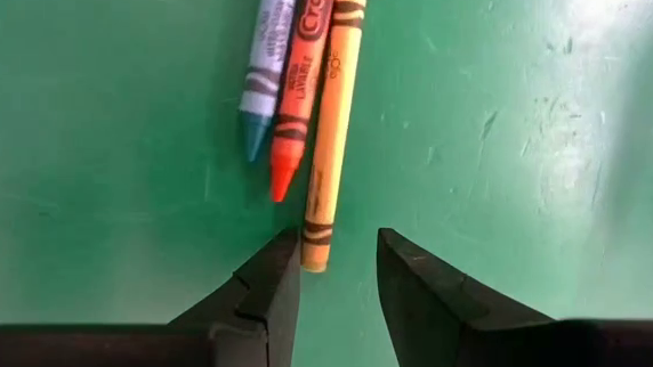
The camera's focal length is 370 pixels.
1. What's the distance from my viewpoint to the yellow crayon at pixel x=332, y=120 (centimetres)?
That's 10 centimetres.
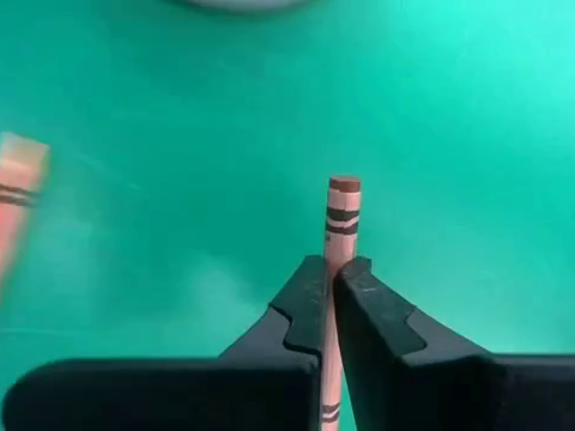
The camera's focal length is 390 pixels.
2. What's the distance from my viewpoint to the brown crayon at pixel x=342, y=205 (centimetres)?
That's 10 centimetres.
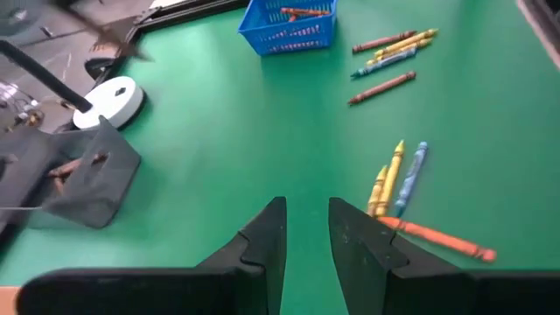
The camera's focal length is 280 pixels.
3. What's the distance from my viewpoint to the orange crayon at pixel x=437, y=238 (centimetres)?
That's 24 centimetres.
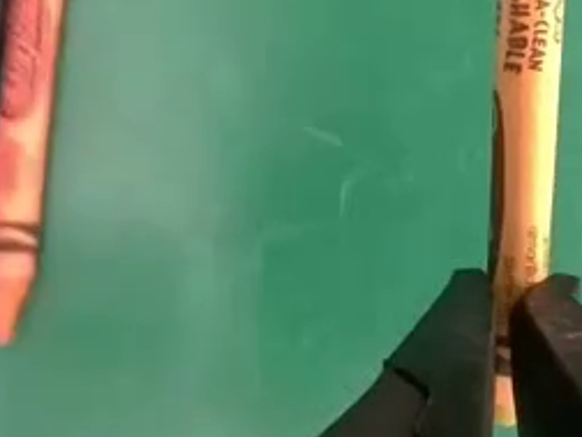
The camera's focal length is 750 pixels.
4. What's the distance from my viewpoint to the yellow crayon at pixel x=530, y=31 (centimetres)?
That's 8 centimetres.
